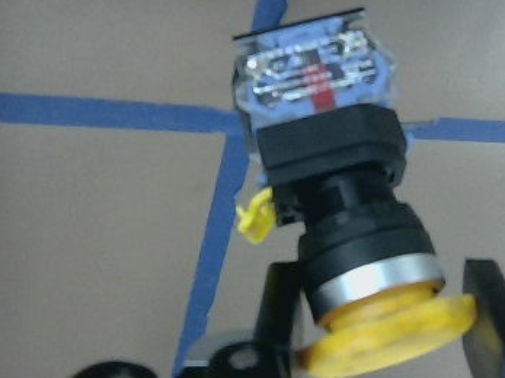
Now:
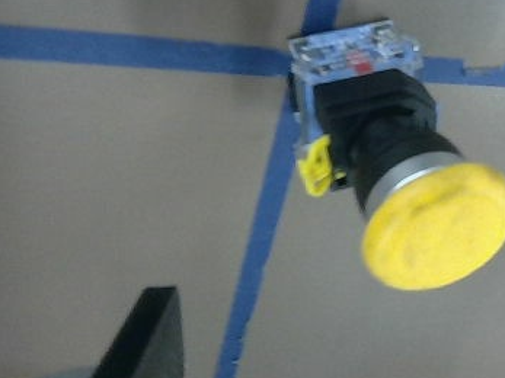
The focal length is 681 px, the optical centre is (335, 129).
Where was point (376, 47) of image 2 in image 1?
moved
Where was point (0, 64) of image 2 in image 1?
out of view
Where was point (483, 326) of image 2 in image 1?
[436, 369]
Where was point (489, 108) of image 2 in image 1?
[426, 160]
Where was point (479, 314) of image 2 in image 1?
[431, 358]
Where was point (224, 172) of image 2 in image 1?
[166, 222]
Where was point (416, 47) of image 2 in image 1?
moved
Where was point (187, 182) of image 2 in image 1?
[129, 232]
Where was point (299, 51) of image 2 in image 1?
moved
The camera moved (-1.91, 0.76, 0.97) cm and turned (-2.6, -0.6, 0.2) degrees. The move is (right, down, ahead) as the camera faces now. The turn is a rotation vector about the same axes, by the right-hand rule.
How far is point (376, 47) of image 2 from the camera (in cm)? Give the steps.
Same point in image 1: it moved, so can't triangulate
Depth ≈ 20.1 cm
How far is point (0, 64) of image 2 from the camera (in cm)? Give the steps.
Same point in image 1: out of view, so can't triangulate
Depth ≈ 18.2 cm
